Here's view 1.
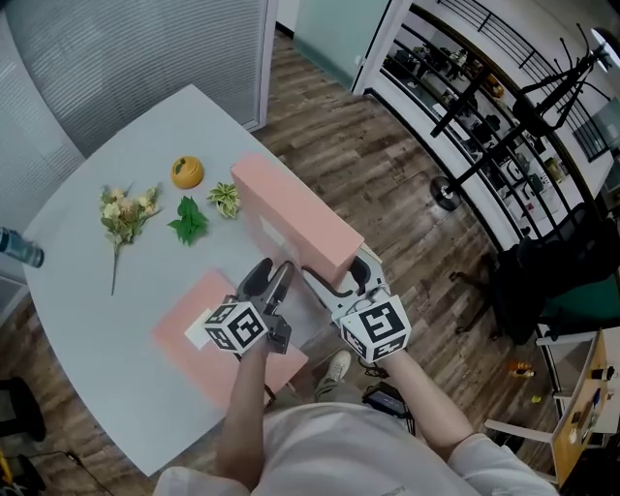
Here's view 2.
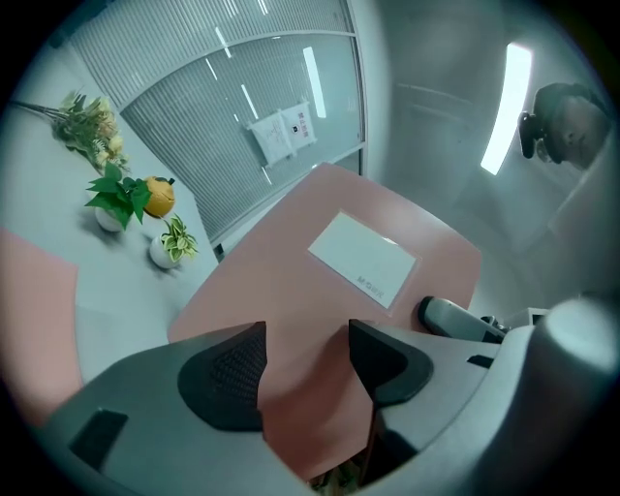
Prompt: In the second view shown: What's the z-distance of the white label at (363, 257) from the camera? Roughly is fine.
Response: 4 inches

